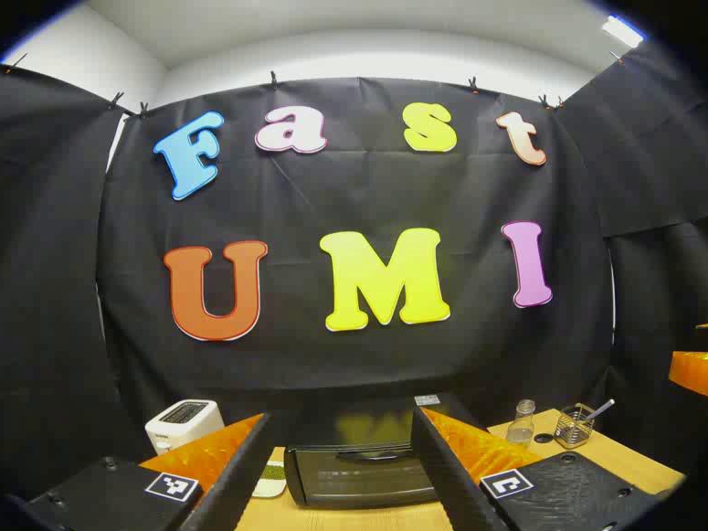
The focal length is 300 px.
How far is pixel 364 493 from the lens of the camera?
0.345 m

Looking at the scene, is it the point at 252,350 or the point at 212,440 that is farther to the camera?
the point at 252,350

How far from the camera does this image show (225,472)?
70mm

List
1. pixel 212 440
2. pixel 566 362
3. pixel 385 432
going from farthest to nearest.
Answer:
pixel 566 362 → pixel 385 432 → pixel 212 440

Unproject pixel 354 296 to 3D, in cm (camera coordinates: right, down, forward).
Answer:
(0.0, 9.0, 74.4)

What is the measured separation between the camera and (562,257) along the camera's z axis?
0.791 metres

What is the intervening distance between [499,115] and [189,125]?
110.0cm

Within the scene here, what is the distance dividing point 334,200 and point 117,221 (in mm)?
654

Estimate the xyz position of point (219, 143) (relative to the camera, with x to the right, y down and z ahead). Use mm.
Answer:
(-418, -452, 782)

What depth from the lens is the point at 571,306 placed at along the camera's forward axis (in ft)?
2.518

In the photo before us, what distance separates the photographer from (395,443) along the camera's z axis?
0.352 metres

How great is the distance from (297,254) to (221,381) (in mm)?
436

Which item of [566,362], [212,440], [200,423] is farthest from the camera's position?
[566,362]

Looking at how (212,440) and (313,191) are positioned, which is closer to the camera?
(212,440)

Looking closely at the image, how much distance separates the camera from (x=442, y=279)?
76.8 centimetres

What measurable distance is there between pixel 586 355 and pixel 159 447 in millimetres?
1284

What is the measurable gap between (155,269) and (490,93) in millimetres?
1374

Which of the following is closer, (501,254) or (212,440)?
(212,440)

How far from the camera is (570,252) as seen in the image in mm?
792

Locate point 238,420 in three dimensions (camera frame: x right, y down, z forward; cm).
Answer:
(-31.0, 46.7, 63.4)

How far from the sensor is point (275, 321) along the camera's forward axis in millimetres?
711

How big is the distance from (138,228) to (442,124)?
101.8 centimetres

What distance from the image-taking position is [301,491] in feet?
1.080
